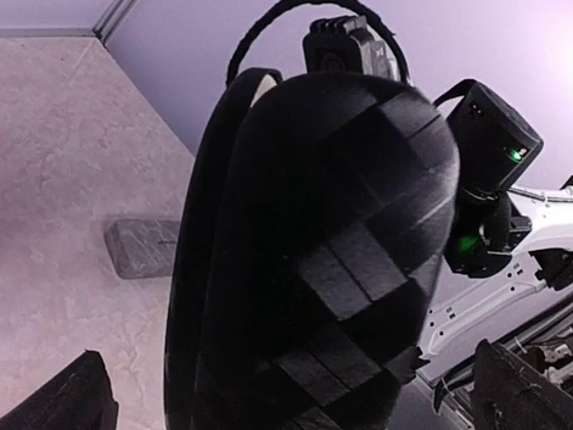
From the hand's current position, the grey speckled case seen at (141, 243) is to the left.
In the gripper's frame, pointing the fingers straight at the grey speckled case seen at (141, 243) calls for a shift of 167 millimetres to the left and 202 millimetres down.
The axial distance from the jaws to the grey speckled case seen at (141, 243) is 323 millimetres.
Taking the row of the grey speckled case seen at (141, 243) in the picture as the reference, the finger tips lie below it.
